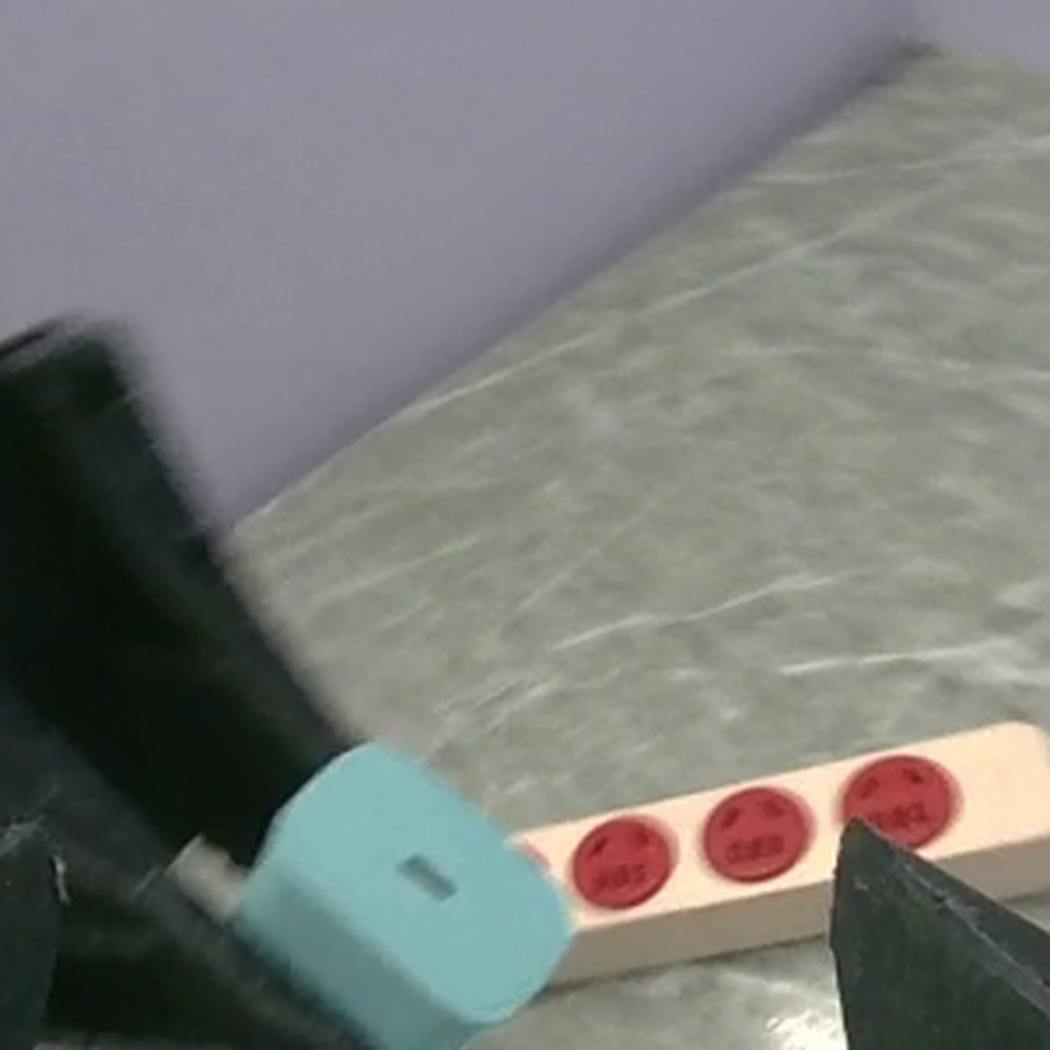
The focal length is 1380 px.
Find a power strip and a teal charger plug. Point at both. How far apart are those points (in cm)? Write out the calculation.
Power strip: at (712, 873), depth ≈ 43.7 cm
Teal charger plug: at (383, 890), depth ≈ 18.9 cm
Offset across the image ≈ 9.1 cm
Depth offset = 43.7 − 18.9 = 24.8 cm
Total distance = √(offset across the image² + depth offset²) = √(9.1² + 24.8²) = 26.4 cm
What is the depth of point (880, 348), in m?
0.619
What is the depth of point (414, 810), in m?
0.197
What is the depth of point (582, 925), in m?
0.445
